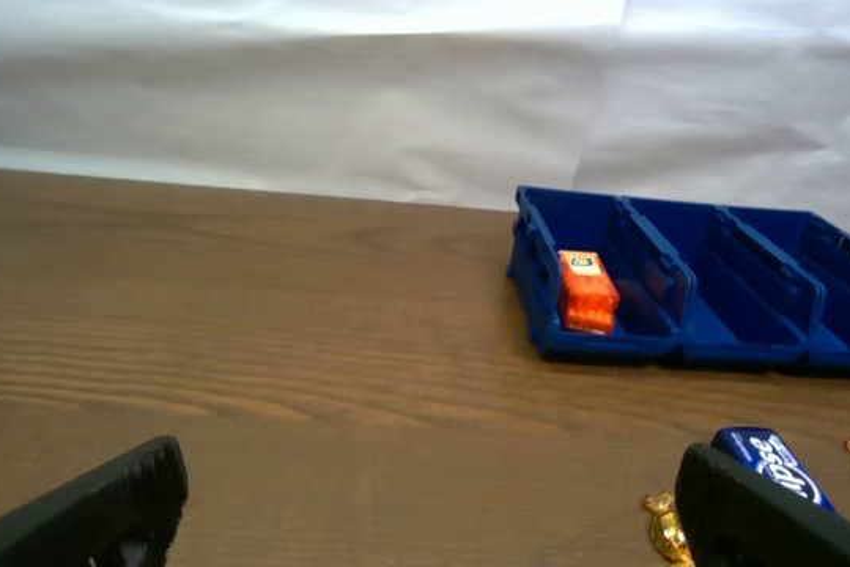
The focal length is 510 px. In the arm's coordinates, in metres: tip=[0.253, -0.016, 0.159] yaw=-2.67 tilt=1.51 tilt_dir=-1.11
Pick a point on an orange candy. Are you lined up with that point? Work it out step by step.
Orange candy: pixel (587, 292)
Spot straight below the gripper: below the picture
Error right in the picture ~ 0.129 m
Error up in the picture ~ 0.288 m
Picture right, in the arm's axes = (cos(yaw), sin(yaw)) = (cos(-2.67), sin(-2.67)) = (-0.891, -0.454)
Picture up, in the arm's axes = (-sin(yaw), cos(yaw)) = (0.454, -0.891)
Move = error right * picture right + error up * picture up = 0.129 * (-0.891, -0.454) + 0.288 * (0.454, -0.891) = (0.016, -0.315) m
New position = tip + move = (0.253, -0.016) + (0.016, -0.315) = (0.269, -0.331) m
Distance to move = sqrt(0.016**2 + (-0.315)**2) = 0.315 m
Lined up (within 0.02 m)? 0.315 >= 0.02, so no
